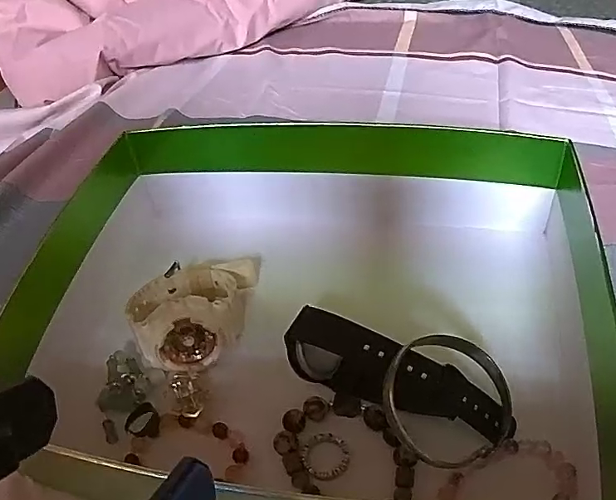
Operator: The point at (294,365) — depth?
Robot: 23.4 cm
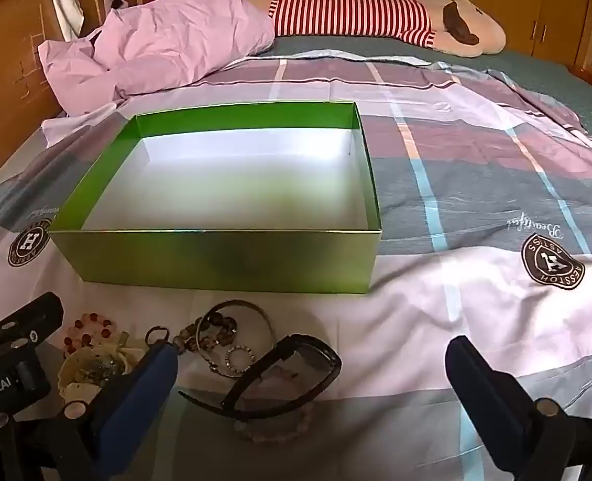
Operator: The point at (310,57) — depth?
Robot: 66.6 cm
